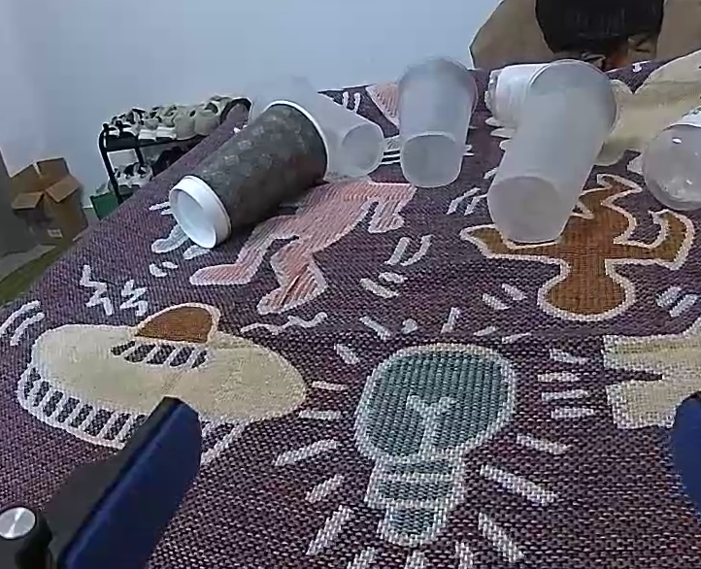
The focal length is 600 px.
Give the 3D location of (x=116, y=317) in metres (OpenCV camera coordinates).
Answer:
(-0.184, 0.028, 0.443)

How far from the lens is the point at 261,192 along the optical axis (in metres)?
0.51

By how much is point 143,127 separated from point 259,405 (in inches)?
81.00

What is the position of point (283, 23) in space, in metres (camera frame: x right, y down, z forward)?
(-0.254, -0.903, 1.948)

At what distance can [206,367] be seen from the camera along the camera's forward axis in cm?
36.4

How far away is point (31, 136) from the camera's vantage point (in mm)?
2559

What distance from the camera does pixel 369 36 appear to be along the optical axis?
189.7cm

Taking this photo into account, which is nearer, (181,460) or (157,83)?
(181,460)

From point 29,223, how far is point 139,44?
1.14 meters

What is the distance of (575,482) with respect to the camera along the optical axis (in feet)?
0.77

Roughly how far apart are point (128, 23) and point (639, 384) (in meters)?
2.35

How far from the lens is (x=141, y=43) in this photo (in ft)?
6.99

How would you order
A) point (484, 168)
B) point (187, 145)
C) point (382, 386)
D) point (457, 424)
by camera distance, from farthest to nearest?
point (187, 145) > point (484, 168) > point (382, 386) > point (457, 424)

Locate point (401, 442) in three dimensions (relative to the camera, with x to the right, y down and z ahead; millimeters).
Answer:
(23, 76, 282)

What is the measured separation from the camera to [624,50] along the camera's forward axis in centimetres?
97.8

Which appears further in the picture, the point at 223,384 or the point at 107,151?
the point at 107,151

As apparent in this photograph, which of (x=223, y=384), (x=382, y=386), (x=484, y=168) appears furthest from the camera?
(x=484, y=168)

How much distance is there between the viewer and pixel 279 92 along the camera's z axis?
0.63 m

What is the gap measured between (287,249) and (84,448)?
224mm

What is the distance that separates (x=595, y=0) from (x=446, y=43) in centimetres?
91.5

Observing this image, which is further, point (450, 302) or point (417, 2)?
point (417, 2)

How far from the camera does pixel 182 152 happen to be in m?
2.19

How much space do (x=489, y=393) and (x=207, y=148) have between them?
1.720 feet
